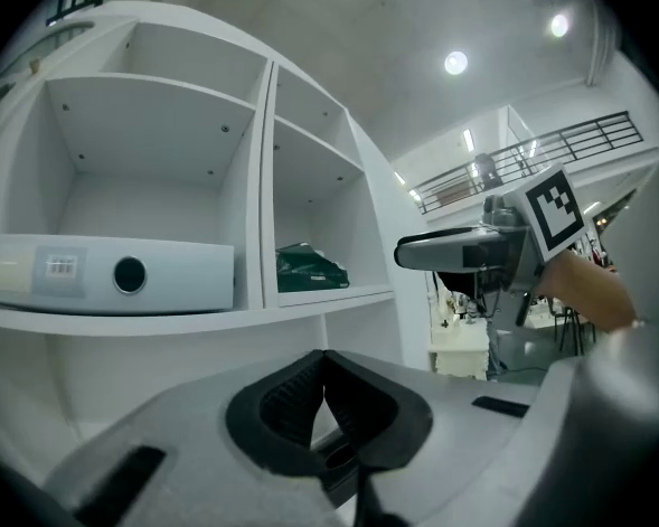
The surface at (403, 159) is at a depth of 391 cm.
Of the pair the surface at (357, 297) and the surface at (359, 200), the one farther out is the surface at (359, 200).
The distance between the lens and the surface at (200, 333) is 28 cm.
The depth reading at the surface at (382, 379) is 7 cm.
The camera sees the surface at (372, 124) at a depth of 363 cm.
